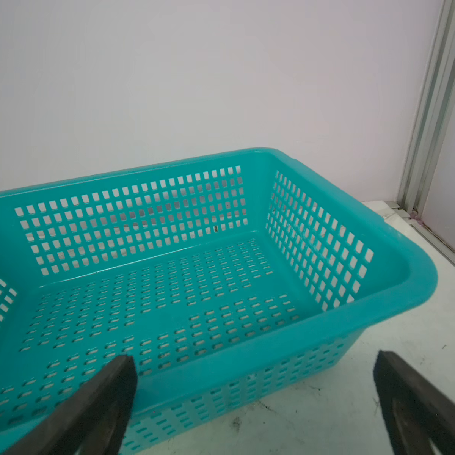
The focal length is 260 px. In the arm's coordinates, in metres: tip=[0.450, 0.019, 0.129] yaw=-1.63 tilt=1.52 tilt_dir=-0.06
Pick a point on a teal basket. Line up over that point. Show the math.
Teal basket: pixel (214, 266)
Going straight down, the gripper lands: below the image
Gap right in the image ≈ -0.047 m
Gap up in the image ≈ 0.182 m
Image right, in the arm's axes = (cos(yaw), sin(yaw)) = (cos(-1.63), sin(-1.63)) = (-0.059, -0.998)
Image up, in the arm's axes = (-sin(yaw), cos(yaw)) = (0.998, -0.059)
Move = gap right × image right + gap up × image up = -0.047 × (-0.059, -0.998) + 0.182 × (0.998, -0.059) = (0.184, 0.036) m
New position = tip + move = (0.450, 0.019) + (0.184, 0.036) = (0.634, 0.055) m
Distance to move = √(0.184² + 0.036²) = 0.187 m
Lined up before the move (within 0.02 m)? 0.187 ≥ 0.02, so no
